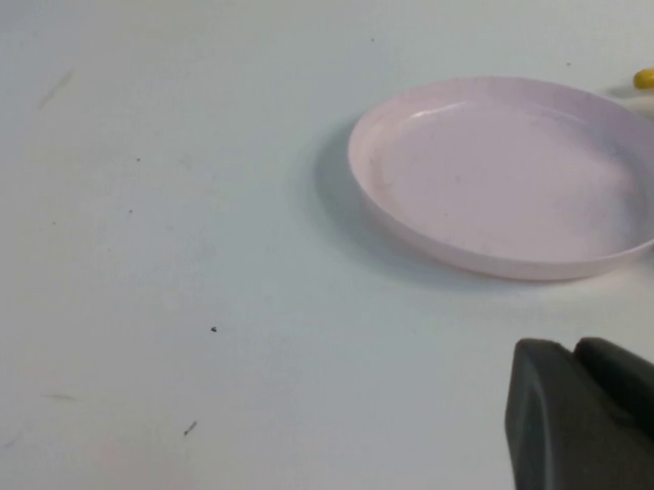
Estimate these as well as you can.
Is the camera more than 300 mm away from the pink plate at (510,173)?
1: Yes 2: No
1
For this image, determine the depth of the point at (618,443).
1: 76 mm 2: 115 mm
1
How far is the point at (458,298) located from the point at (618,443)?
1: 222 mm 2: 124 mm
1
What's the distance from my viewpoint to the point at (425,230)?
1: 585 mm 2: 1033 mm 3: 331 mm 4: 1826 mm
3
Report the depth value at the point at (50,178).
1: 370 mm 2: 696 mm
1
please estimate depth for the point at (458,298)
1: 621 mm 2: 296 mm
2
